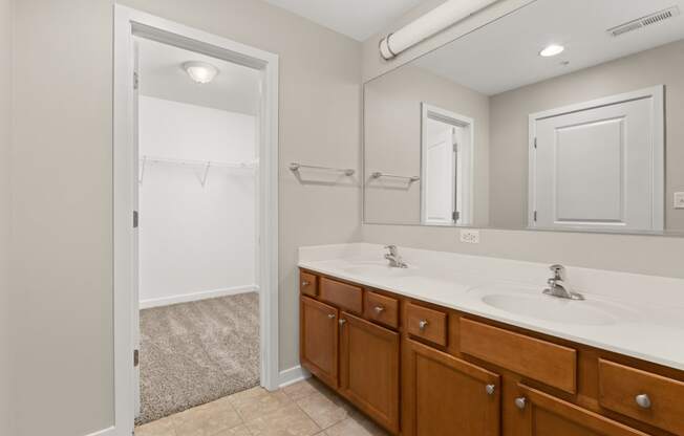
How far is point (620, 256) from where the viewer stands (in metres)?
1.24

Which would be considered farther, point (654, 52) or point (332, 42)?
point (332, 42)

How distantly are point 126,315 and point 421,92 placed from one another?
7.11 feet

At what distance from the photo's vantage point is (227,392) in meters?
1.97

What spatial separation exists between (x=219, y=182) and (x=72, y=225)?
108 inches

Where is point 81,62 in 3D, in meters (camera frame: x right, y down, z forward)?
(-1.22, -0.73, 1.46)

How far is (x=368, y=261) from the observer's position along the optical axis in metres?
2.28

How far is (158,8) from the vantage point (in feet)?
5.43

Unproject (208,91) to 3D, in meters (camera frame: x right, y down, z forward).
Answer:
(-1.47, -1.39, 3.44)

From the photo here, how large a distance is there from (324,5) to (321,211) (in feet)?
4.50

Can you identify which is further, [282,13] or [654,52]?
[282,13]

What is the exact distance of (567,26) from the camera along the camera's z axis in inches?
55.7

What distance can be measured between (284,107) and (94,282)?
4.75ft

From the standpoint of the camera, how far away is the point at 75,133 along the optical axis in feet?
4.78

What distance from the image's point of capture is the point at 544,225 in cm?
149

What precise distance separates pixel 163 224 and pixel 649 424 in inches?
164

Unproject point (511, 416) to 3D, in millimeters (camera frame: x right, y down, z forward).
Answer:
(567, 666, 1044)

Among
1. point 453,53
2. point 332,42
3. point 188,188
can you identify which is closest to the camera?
point 453,53

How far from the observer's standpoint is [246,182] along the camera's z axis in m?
4.36

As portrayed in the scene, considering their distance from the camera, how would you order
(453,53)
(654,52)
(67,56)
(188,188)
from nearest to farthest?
(654,52) < (67,56) < (453,53) < (188,188)

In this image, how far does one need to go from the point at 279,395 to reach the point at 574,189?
199 cm

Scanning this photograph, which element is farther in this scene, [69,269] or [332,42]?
[332,42]

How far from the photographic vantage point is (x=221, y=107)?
13.2ft
